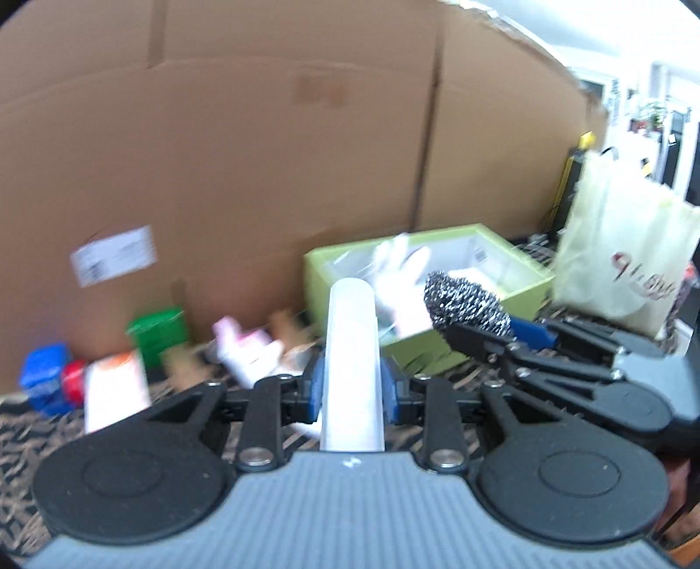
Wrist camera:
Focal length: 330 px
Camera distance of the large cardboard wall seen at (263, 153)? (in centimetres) Close to 30.3 cm.
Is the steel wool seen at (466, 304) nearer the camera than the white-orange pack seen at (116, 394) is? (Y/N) Y
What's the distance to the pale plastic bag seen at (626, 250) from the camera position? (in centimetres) It's roughly 37.4 cm from the lens.
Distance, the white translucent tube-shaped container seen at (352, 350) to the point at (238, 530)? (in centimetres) About 11.0 cm.
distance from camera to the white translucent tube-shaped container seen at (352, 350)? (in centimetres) 14.7 cm.
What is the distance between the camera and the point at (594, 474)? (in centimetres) It's about 4.2 cm away.
